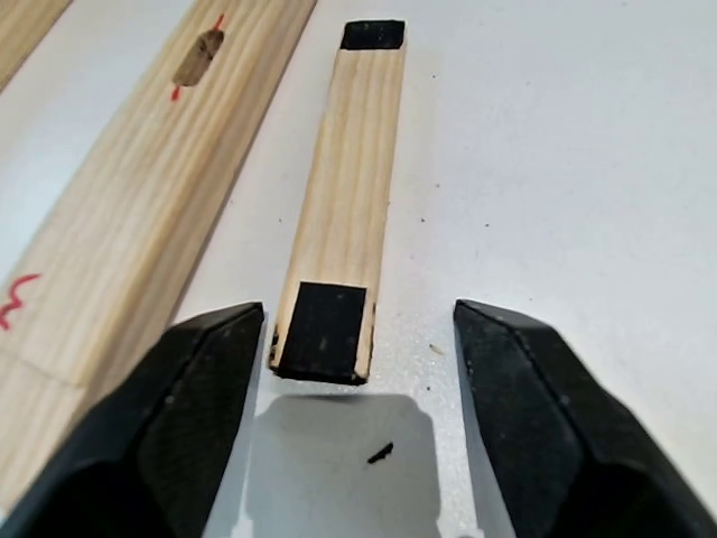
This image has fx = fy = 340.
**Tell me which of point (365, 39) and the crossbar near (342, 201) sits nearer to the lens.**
The crossbar near (342, 201)

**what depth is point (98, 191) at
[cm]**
10.6 cm

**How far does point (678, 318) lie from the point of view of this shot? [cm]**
9.6 cm

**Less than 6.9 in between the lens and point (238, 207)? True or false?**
True

